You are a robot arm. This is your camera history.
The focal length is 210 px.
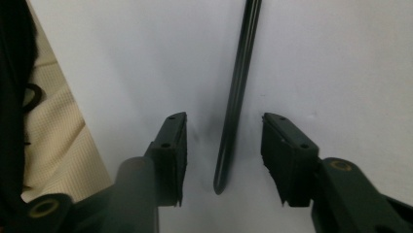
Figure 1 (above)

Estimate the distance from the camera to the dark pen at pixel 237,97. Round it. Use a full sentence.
The distance from the camera to the dark pen at pixel 237,97 is 0.11 metres.
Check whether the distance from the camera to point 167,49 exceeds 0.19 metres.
No
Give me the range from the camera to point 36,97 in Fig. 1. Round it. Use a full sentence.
Point 36,97 in Fig. 1 appears at a camera distance of 0.20 metres.
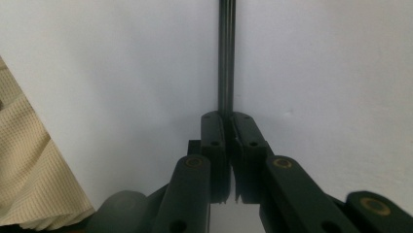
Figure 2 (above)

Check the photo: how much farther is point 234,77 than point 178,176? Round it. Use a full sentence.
Seen from the camera, point 234,77 lies further off than point 178,176 by about 0.04 metres.
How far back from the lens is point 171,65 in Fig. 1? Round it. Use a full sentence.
Point 171,65 in Fig. 1 appears at a camera distance of 0.12 metres.
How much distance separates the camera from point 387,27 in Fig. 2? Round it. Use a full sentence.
Point 387,27 in Fig. 2 appears at a camera distance of 0.09 metres.
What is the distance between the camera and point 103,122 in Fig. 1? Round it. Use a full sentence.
The distance between the lens and point 103,122 in Fig. 1 is 0.13 metres.
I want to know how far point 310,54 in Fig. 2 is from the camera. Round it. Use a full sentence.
Point 310,54 in Fig. 2 has a depth from the camera of 0.10 metres.
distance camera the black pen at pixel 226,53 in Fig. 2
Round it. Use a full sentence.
The camera sees the black pen at pixel 226,53 in Fig. 2 at a depth of 0.10 metres.
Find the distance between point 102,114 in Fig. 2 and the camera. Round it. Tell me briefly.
Point 102,114 in Fig. 2 is at a depth of 0.11 metres.
